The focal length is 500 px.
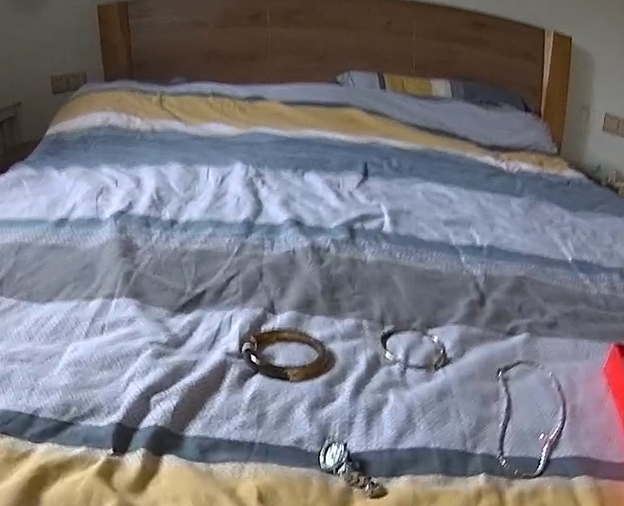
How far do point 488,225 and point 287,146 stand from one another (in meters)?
0.574

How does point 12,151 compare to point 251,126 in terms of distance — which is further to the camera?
point 12,151

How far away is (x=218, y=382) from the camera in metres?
0.397

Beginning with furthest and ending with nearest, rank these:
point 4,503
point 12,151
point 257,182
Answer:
point 12,151 > point 257,182 > point 4,503

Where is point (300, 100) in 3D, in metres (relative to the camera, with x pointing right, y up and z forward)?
(-0.018, 0.494, 1.552)

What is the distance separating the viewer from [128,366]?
0.401 m

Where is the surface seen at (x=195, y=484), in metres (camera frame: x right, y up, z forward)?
(-0.075, -0.154, 0.298)

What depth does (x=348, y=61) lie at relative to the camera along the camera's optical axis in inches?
71.44

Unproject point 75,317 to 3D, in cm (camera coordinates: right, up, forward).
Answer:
(-24.4, -6.1, 47.0)

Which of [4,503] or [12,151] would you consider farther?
[12,151]

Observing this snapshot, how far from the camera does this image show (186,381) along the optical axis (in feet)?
1.276

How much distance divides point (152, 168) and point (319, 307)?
0.647 m

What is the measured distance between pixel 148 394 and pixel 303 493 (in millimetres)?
151

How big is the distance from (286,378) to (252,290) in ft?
0.530

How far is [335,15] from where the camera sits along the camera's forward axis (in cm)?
175.6

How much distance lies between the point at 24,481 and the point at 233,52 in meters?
1.802

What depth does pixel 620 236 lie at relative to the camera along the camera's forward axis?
38.03 inches

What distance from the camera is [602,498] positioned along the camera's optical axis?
0.317 meters

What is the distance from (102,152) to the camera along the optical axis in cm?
117.5

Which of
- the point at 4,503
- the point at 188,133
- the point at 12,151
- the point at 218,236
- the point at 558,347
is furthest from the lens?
the point at 12,151

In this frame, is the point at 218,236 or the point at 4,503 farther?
the point at 218,236

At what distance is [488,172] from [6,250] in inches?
43.75

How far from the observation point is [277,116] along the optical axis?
1.469m
